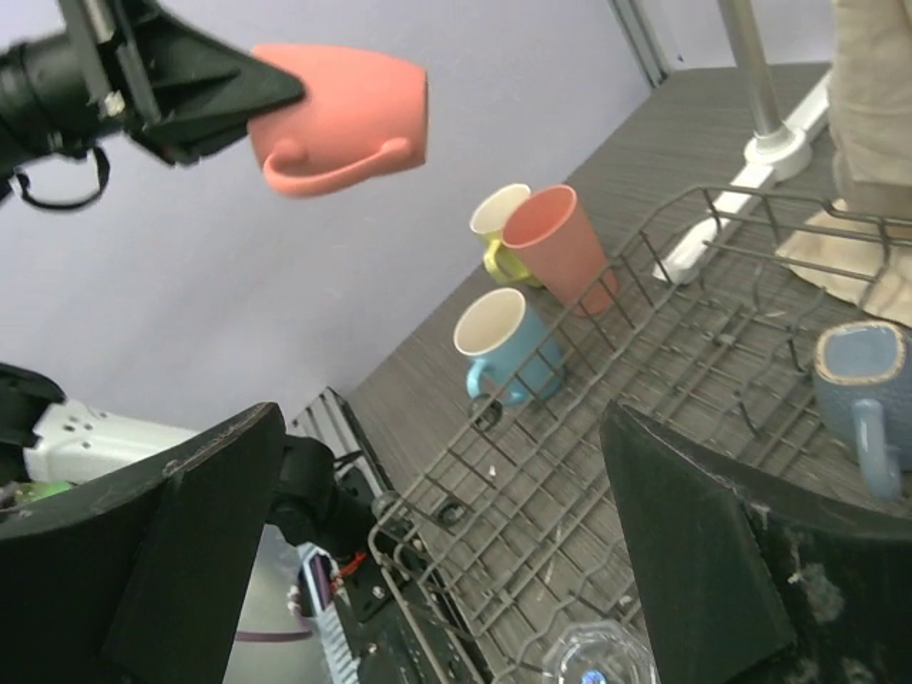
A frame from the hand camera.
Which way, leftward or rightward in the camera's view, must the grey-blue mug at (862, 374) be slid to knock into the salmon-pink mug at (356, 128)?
Leftward.
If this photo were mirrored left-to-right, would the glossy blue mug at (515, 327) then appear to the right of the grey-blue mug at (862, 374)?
Yes.
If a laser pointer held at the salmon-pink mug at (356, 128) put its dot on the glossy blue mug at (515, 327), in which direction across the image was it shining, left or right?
Right.
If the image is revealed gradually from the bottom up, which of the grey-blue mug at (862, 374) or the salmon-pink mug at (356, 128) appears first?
The grey-blue mug.
